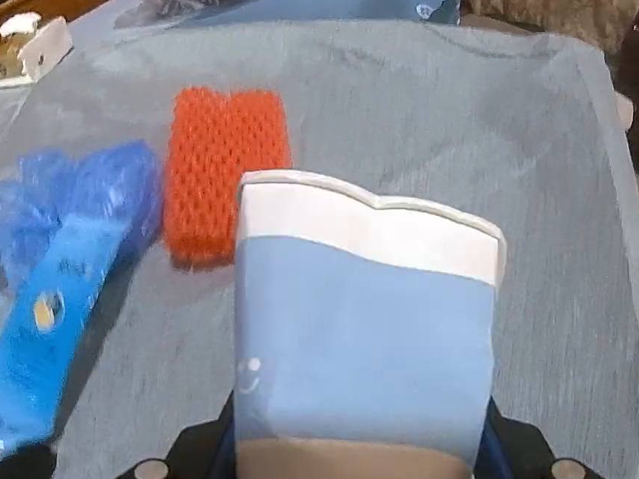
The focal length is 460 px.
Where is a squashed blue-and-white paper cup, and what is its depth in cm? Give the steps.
Pixel: (366, 337)
Edges: (234, 333), (493, 350)
Size in pixels = √((493 − 234)² + (350 − 333)²) = 260 px
True size ≈ 5.7 cm
Distance from the camera = focal length × true size / size in pixels = 460 × 5.7 / 260 = 10.1 cm
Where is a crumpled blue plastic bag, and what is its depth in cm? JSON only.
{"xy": [55, 211], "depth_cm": 18.8}
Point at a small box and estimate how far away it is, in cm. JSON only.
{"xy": [30, 48], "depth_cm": 39.3}
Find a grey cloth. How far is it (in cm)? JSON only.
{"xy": [433, 101], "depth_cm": 28.6}
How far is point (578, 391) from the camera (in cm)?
14.3
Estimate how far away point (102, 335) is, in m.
0.180
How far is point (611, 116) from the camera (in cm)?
23.0
